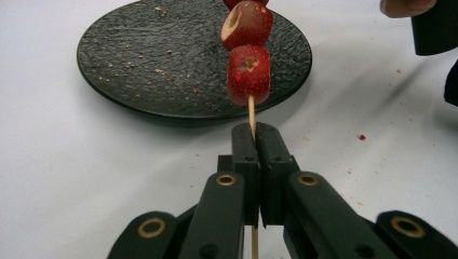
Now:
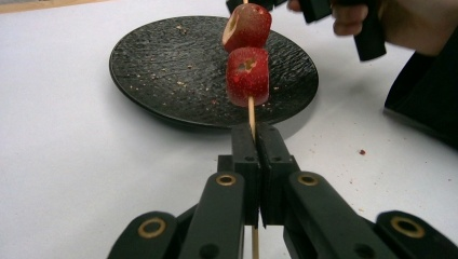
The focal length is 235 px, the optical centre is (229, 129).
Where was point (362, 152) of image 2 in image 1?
[362, 138]
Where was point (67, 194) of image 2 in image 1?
[29, 204]
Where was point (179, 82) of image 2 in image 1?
[158, 70]
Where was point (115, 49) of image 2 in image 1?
[84, 36]
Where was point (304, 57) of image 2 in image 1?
[296, 34]
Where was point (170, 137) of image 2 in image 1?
[147, 132]
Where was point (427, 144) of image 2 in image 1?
[435, 124]
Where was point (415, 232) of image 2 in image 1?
on the gripper
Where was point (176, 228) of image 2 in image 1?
on the gripper
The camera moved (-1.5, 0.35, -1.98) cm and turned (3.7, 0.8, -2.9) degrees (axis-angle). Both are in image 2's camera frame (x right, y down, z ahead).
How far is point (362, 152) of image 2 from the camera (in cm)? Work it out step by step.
Match in image 1: (362, 138)
Lens distortion: small
Without the rotation = (362, 138) rotated by (-3.7, -0.8, 2.9) degrees = (357, 160)
Disparity in y = 160 − 152 = 8 px, too small to triangulate
Depth by eye ≈ 20.2 cm
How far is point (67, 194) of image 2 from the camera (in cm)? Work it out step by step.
Match in image 1: (29, 204)
Lens distortion: small
Without the rotation = (29, 204) rotated by (-3.7, -0.8, 2.9) degrees = (15, 211)
Disparity in x = 15 − 67 = -52 px
Pixels from centre = 15 − 229 = -214 px
Depth = (focal length × move right − pixels from centre × move ahead) / disparity = (235 × (-1.5) − (-214) × (-1.98)) / (-52) = (-352.5 − 423.72) / (-52) = -776.22 / (-52) = 14.9 cm
